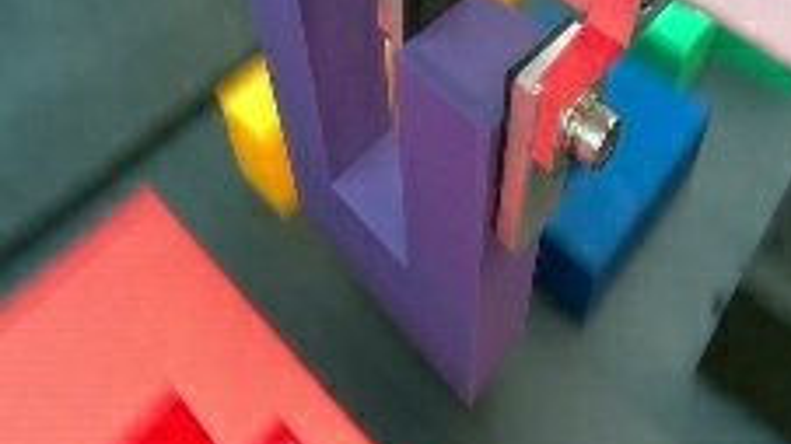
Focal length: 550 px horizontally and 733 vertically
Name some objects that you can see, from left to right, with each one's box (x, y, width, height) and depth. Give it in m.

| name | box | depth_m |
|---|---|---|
| yellow block | [217, 56, 81, 161] | 0.259 |
| blue block | [532, 0, 42, 31] | 0.297 |
| blue block | [536, 59, 174, 259] | 0.230 |
| green block | [630, 0, 84, 87] | 0.286 |

